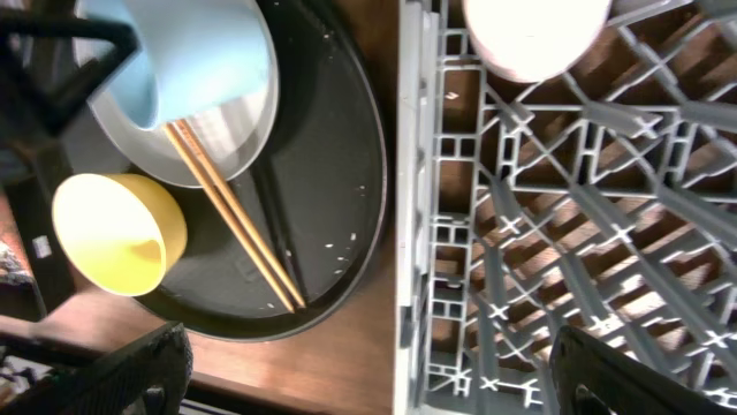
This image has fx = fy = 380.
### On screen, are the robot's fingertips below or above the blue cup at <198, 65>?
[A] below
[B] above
[A] below

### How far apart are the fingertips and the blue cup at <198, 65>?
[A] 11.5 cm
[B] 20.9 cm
[B] 20.9 cm

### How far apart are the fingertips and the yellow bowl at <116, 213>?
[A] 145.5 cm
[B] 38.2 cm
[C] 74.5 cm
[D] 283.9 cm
[B] 38.2 cm

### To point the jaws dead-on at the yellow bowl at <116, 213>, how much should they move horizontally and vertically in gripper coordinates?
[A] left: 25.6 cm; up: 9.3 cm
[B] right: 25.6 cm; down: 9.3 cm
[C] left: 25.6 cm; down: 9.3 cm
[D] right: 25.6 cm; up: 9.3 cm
[C] left: 25.6 cm; down: 9.3 cm

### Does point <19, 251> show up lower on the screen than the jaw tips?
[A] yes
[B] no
[B] no

